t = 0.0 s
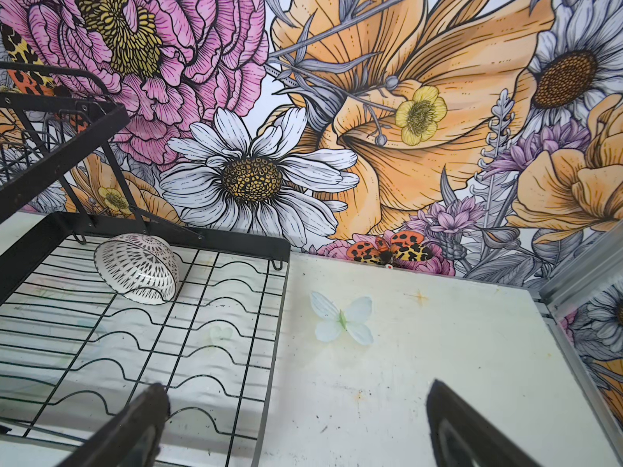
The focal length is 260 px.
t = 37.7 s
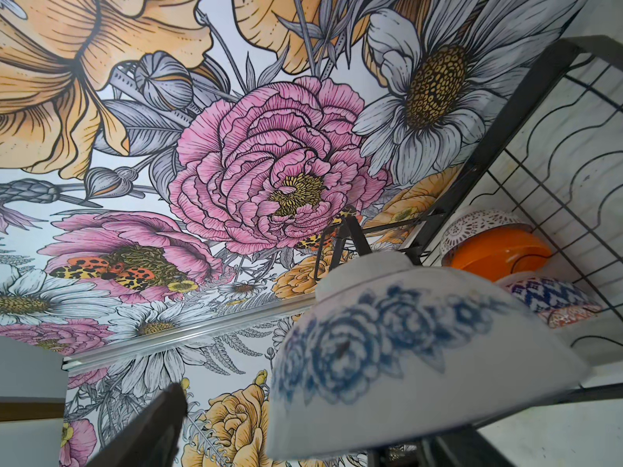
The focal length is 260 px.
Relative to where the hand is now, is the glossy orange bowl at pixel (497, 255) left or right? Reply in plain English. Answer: Pretty sure it's right.
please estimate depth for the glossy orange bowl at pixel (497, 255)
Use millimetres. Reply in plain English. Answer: The camera is 319 mm from the glossy orange bowl at pixel (497, 255).
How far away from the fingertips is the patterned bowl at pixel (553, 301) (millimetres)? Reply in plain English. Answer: About 331 mm from the patterned bowl at pixel (553, 301).
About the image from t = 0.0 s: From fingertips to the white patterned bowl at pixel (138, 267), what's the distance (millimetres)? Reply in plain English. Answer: 401 mm in a straight line.
